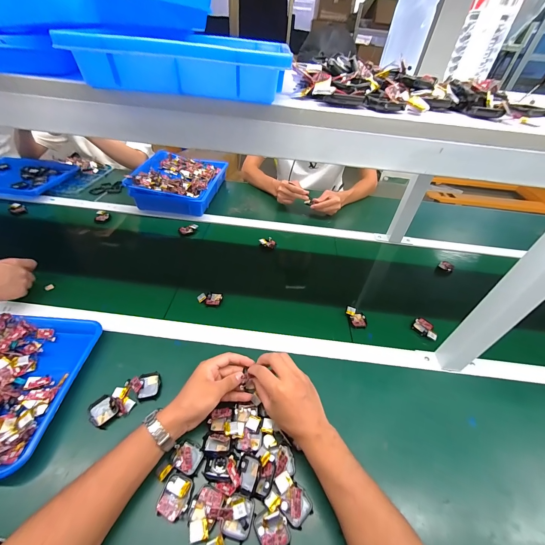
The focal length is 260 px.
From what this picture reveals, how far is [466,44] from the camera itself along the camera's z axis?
1.376 ft

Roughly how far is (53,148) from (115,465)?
127.5 centimetres

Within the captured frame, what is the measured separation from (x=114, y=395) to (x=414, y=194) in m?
0.820

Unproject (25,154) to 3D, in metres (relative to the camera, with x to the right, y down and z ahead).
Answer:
(-0.938, -0.447, 1.001)

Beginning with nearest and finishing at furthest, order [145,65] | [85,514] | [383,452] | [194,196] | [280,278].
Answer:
[145,65]
[85,514]
[383,452]
[194,196]
[280,278]

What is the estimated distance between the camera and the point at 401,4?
41.5 cm

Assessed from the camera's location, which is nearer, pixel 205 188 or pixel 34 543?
pixel 34 543

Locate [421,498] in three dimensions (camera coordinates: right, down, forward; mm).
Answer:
(210, 319, 372)

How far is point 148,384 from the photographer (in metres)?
0.461

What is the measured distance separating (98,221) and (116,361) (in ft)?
1.660

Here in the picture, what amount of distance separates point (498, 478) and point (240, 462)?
39.0 centimetres

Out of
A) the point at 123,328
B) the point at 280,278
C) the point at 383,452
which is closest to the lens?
the point at 383,452

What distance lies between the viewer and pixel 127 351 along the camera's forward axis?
50.0 centimetres

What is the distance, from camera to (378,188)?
253.6 centimetres

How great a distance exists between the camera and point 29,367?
455 mm

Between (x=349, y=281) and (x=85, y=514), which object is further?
(x=349, y=281)

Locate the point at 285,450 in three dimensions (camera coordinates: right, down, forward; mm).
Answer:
(19, 270, 399)

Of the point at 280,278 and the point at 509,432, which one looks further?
the point at 280,278

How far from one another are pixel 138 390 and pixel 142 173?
0.685 metres

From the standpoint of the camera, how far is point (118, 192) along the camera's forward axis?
3.060ft

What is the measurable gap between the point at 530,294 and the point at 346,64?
1.322ft

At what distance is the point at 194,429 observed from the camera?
0.409 m

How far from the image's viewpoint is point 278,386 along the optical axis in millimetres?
363
